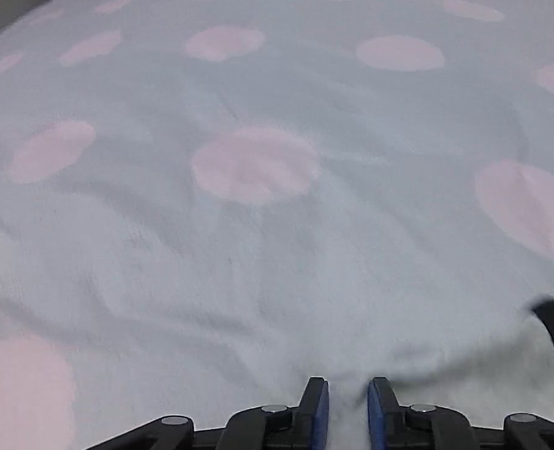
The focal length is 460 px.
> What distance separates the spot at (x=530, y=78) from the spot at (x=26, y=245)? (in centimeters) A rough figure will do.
About 35 cm.
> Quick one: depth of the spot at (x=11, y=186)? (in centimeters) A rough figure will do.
About 25 cm.
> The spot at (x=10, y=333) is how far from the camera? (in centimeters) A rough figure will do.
About 18 cm.
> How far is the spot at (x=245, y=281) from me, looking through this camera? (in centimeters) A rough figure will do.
About 18 cm.
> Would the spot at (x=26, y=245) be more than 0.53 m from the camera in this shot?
No.
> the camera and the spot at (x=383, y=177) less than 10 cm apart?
No.
